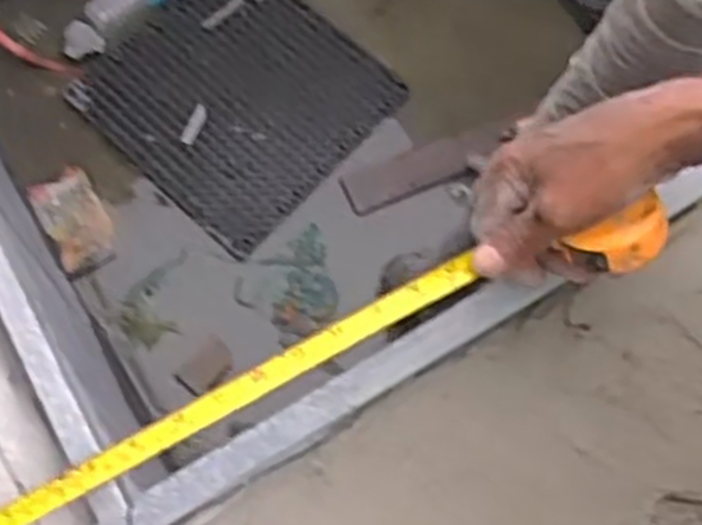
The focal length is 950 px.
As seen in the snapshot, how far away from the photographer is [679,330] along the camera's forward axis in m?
0.61

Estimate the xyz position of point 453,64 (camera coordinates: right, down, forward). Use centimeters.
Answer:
(21.6, -41.9, 199.5)

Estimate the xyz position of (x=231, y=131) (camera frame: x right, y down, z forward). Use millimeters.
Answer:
(-235, -258, 1838)

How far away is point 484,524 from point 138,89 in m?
1.44

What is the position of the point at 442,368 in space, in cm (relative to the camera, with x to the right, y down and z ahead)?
(5.4, 6.3, 58.6)

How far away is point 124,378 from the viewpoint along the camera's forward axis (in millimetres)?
1613

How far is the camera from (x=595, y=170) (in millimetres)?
490

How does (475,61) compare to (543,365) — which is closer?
(543,365)

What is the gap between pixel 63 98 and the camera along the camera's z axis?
71.30 inches

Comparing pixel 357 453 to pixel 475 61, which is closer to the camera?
pixel 357 453

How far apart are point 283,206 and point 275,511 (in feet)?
4.17

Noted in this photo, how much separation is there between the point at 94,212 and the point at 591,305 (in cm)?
131.5

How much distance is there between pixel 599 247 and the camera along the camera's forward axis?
517 mm

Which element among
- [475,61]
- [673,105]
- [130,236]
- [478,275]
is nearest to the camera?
[673,105]

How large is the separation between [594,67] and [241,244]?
106.5 cm

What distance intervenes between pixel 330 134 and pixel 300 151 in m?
0.07

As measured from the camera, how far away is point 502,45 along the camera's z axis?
195.1 centimetres

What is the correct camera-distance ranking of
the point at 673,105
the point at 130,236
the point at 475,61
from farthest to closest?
1. the point at 475,61
2. the point at 130,236
3. the point at 673,105

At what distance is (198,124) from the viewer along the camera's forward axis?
182.6 centimetres

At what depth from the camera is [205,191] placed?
70.67 inches

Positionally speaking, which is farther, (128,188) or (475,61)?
(475,61)

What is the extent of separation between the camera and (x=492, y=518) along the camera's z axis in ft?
1.88

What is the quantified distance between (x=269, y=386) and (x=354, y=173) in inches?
50.51
